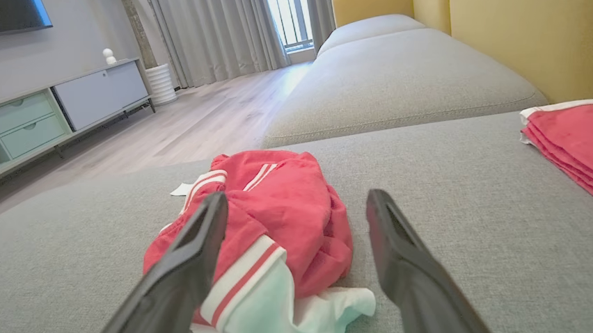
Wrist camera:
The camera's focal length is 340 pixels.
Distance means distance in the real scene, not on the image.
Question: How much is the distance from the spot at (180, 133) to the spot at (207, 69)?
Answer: 2.05 m.

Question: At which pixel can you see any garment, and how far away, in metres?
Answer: (278, 229), 0.20 m

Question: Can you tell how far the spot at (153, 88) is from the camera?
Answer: 3.36 m.

